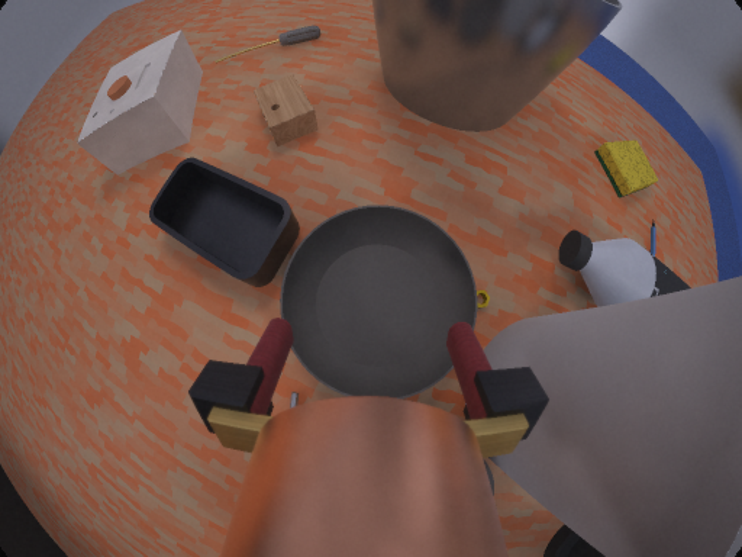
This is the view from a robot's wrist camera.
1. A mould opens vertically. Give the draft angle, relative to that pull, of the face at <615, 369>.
0°
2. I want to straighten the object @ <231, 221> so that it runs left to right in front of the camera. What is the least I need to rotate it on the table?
28°
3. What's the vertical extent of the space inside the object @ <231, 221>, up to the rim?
3 cm
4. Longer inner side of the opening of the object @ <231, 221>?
11 cm
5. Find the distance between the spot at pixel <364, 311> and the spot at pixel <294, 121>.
17 cm
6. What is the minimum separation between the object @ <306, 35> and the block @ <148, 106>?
2 cm
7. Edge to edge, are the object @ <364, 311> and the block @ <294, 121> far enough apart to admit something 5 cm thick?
yep
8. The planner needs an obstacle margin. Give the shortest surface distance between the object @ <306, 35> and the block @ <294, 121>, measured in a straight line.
10 cm
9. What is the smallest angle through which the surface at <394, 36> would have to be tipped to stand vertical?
9°
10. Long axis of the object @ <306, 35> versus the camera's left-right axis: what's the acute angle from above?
17°
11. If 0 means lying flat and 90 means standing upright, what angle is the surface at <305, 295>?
44°
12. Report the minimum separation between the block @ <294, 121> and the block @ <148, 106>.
8 cm
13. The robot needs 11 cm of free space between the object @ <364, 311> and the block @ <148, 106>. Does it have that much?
yep
